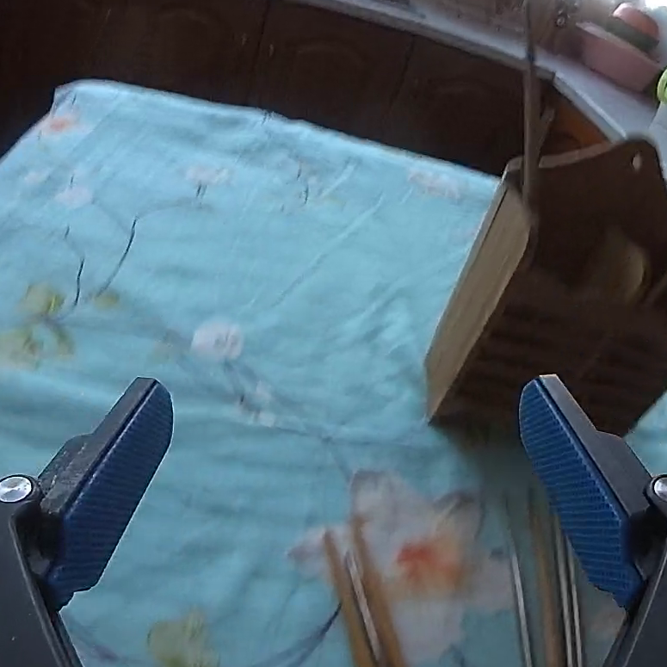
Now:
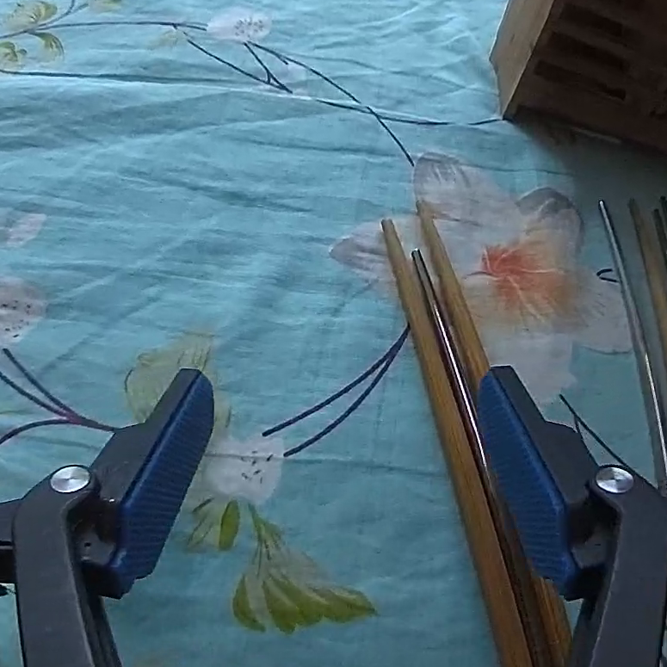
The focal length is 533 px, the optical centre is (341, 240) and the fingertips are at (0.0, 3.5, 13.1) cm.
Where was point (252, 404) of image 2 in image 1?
[233, 656]
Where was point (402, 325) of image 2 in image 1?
[335, 605]
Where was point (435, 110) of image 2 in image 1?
[372, 426]
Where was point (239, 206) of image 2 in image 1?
[221, 518]
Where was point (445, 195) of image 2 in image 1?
[373, 505]
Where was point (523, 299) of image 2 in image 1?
[427, 580]
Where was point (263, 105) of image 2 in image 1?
[237, 429]
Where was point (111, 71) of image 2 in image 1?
[117, 379]
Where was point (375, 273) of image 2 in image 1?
[318, 569]
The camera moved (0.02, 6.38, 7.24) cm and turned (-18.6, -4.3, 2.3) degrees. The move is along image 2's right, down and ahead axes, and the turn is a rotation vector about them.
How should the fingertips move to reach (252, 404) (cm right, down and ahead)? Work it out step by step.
In image 1: (233, 656)
Lens distortion: too large to triangulate
Estimated depth ≈ 13.6 cm
Right of the camera ≈ -2.4 cm
Down from the camera ≈ 4.4 cm
From the fingertips = (right, down, depth) − fingertips = (-2.4, 4.4, 13.6) − (0.0, 3.5, 13.1) = (-2.4, 0.9, 0.5) cm
Between the fingers? maybe
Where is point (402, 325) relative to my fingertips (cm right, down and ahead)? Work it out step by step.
In image 1: (335, 605)
Lens distortion: too large to triangulate
Estimated depth ≈ 15.9 cm
Right of the camera = (x − centre x) × depth / focal length = (402 − 341) × 15.9 / 533 = 1.8 cm
Down from the camera = (y − centre y) × depth / focal length = (325 − 240) × 15.9 / 533 = 2.5 cm
From the fingertips = (right, down, depth) − fingertips = (1.8, 2.5, 15.9) − (0.0, 3.5, 13.1) = (1.8, -1.0, 2.8) cm
Between the fingers? no
